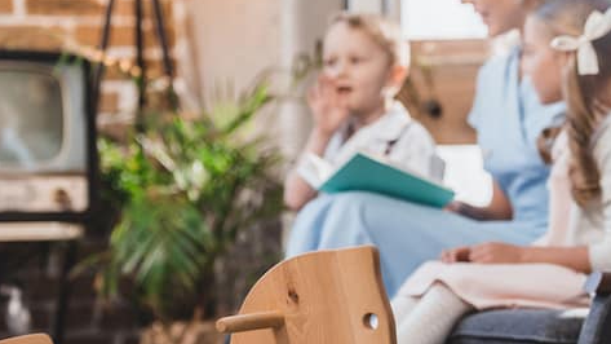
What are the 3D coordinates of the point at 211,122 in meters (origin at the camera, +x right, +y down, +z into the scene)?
(-0.24, -0.12, 3.69)

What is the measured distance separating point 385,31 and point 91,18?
1338 millimetres

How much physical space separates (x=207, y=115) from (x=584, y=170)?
5.07ft

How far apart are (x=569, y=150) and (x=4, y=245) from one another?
69.7 inches

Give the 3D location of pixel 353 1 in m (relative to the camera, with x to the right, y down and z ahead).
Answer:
(0.13, -0.46, 3.97)

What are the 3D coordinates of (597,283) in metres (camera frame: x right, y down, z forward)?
(0.36, 0.14, 1.84)

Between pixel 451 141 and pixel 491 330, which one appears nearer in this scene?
pixel 491 330

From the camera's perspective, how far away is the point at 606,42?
7.67ft

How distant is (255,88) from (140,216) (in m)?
0.59

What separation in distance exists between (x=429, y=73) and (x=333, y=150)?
796 millimetres

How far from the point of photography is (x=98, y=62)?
3.72 meters

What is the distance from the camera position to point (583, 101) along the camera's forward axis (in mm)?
2332

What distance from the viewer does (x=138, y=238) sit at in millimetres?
3468

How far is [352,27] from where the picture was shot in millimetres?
3031

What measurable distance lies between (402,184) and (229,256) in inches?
55.9

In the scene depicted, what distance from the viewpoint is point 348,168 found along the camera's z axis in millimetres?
2521

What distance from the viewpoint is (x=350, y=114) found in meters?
3.07

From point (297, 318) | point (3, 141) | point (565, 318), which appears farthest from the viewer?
point (3, 141)

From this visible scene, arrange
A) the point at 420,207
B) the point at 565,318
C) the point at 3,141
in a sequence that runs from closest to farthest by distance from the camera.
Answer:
the point at 565,318, the point at 420,207, the point at 3,141

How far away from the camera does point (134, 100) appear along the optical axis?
162 inches

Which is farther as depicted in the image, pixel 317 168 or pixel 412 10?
pixel 412 10

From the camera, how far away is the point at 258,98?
11.9 feet

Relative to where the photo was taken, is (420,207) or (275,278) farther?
(420,207)
